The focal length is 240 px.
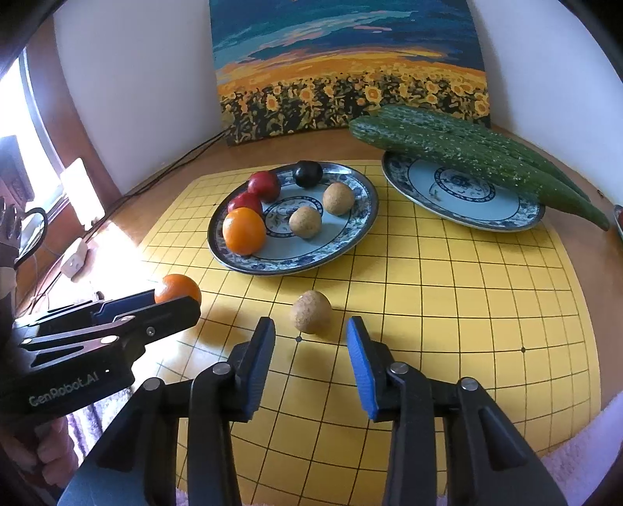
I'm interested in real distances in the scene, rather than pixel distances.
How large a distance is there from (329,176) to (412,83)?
257 mm

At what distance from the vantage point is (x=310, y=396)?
0.112m

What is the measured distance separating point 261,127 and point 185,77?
0.234 metres

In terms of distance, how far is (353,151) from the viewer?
0.286 m

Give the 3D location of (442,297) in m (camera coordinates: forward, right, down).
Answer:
(0.133, 0.081, 0.023)

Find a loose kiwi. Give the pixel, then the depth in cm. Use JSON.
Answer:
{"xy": [310, 311], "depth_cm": 12.2}

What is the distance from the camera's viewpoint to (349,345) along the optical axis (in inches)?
4.31

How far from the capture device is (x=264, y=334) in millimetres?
102

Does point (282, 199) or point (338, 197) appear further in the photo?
point (282, 199)

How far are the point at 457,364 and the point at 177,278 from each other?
0.173m

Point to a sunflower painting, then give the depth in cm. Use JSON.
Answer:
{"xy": [350, 78], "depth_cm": 30.2}

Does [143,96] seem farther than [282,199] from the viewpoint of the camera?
Yes

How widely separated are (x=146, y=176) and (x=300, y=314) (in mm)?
536

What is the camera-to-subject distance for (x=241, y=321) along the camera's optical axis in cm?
15.0

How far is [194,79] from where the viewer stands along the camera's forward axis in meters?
0.350

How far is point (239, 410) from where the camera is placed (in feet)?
0.203

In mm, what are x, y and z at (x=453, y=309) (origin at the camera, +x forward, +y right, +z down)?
(126, 86, 29)

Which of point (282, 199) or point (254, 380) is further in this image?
point (282, 199)

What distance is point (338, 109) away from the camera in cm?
33.5
